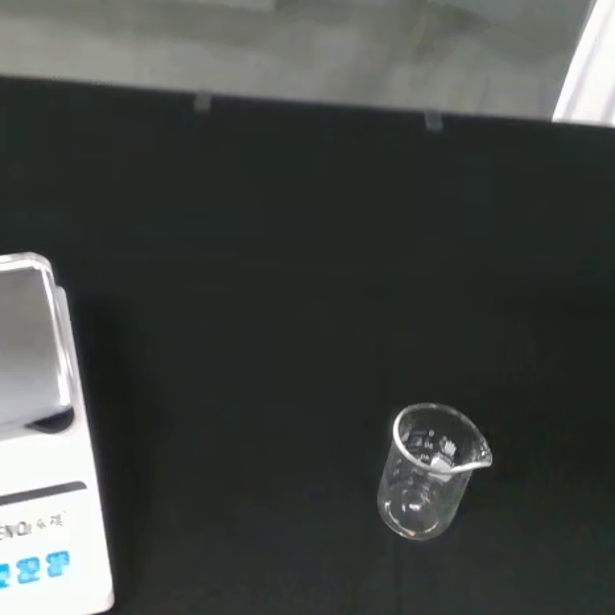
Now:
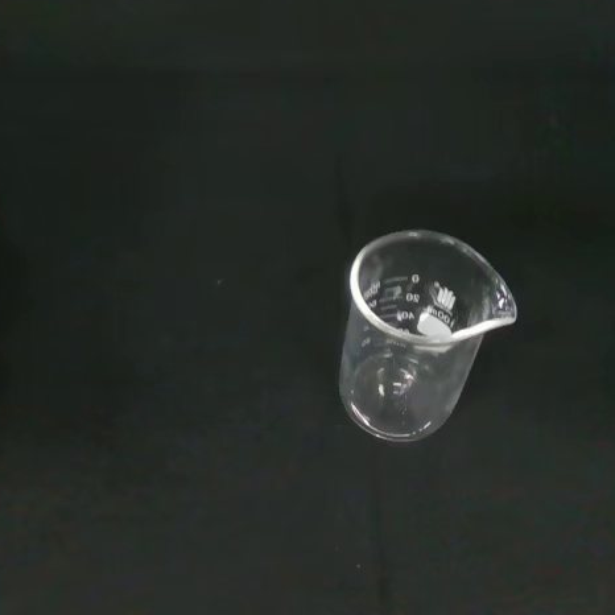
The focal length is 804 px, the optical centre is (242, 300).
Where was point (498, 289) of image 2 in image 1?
[481, 445]
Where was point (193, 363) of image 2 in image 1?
[280, 474]
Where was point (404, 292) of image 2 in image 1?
[423, 441]
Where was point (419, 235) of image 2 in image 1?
[435, 406]
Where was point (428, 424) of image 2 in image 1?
[434, 526]
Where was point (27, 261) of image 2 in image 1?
[171, 395]
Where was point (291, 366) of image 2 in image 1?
[344, 483]
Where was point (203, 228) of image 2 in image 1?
[288, 384]
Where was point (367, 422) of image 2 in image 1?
[394, 523]
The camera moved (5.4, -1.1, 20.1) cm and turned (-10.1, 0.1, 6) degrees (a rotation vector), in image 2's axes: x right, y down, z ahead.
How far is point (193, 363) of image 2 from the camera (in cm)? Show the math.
Same point in image 1: (280, 474)
Lens distortion: small
Corrected for the turn = (280, 474) rotated by (10.1, -0.1, -6) degrees = (288, 325)
Parallax in x = 288 − 193 = 95 px
Pixels from centre = 288 − 242 = 46 px
Depth = (focal length × move right − pixels from centre × move ahead) / parallax = (804 × 5.4 − 46 × 20.1) / 95 = (4341.6 − 924.6) / 95 = 3417 / 95 = 36.0 cm
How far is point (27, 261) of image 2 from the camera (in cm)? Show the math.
Same point in image 1: (171, 395)
Lens distortion: small
Corrected for the turn = (171, 395) rotated by (10.1, -0.1, -6) degrees = (173, 260)
Parallax in x = 173 − 27 = 146 px
Pixels from centre = 173 − 242 = -69 px
Depth = (focal length × move right − pixels from centre × move ahead) / parallax = (804 × 5.4 − (-69) × 20.1) / 146 = (4341.6 − (-1386.9)) / 146 = 5728.5 / 146 = 39.2 cm
